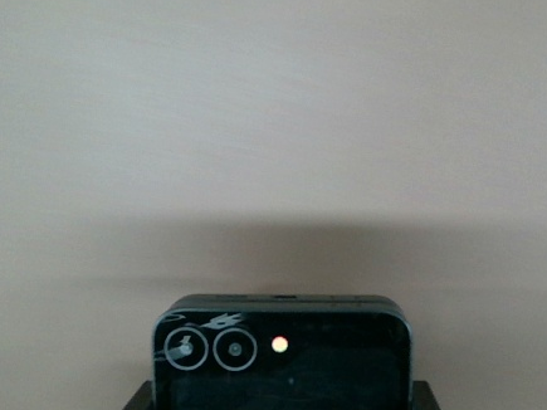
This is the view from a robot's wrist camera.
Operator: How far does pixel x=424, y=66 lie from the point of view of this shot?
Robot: 19.7cm
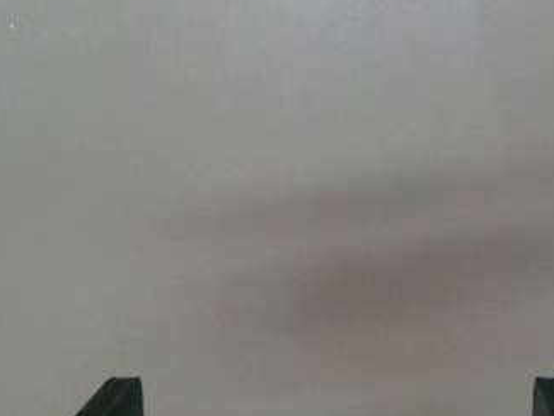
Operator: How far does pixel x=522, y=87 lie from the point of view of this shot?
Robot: 55.8cm
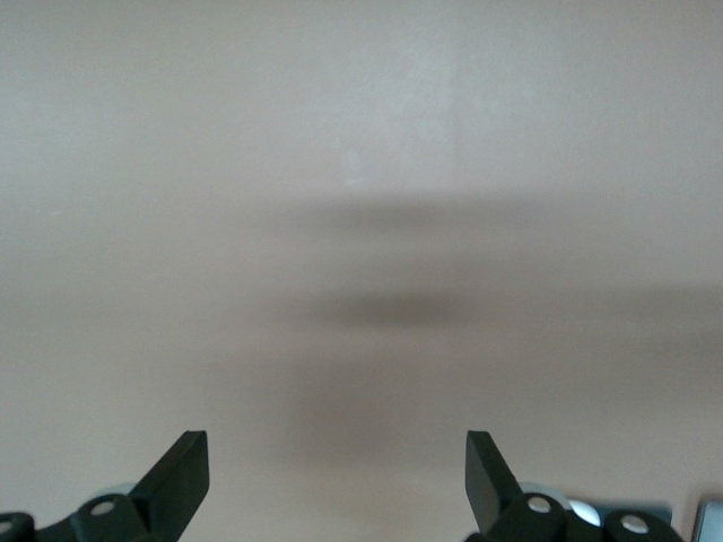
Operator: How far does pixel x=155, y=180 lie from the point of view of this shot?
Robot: 44.1cm
